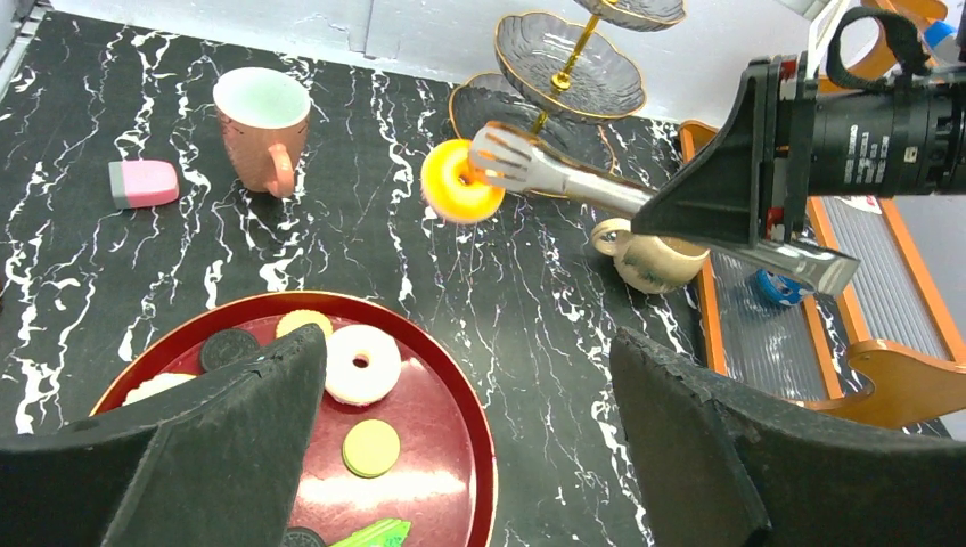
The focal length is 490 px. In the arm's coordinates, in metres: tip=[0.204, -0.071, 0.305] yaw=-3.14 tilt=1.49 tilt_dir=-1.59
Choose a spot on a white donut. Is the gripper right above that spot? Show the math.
White donut: at (357, 384)
Spot straight below the gripper: (348, 507)
Offset right in the image ~ -0.009 m
Offset up in the image ~ 0.089 m
Image right, in the arm's axes = (cos(yaw), sin(yaw)) = (cos(-3.14), sin(-3.14)) = (-1.000, -0.002)
Image up, in the arm's axes = (-sin(yaw), cos(yaw)) = (0.002, -1.000)
Move = offset right * image right + offset up * image up = -0.009 * (-1.000, -0.002) + 0.089 * (0.002, -1.000) = (0.009, -0.089) m
New position = tip + move = (0.204, -0.071) + (0.009, -0.089) = (0.213, -0.160) m
Distance to move = sqrt(0.009**2 + (-0.089)**2) = 0.089 m
Lined up (within 0.02 m)? 0.089 >= 0.02, so no
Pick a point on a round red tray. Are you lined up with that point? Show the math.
Round red tray: at (438, 489)
Spot straight below the gripper: (348, 507)
Offset right in the image ~ 0.070 m
Offset up in the image ~ 0.018 m
Image right, in the arm's axes = (cos(yaw), sin(yaw)) = (cos(-3.14), sin(-3.14)) = (-1.000, -0.002)
Image up, in the arm's axes = (-sin(yaw), cos(yaw)) = (0.002, -1.000)
Move = offset right * image right + offset up * image up = 0.070 * (-1.000, -0.002) + 0.018 * (0.002, -1.000) = (-0.070, -0.018) m
New position = tip + move = (0.204, -0.071) + (-0.070, -0.018) = (0.134, -0.089) m
Distance to move = sqrt((-0.070)**2 + (-0.018)**2) = 0.072 m
Lined up (within 0.02 m)? 0.072 >= 0.02, so no
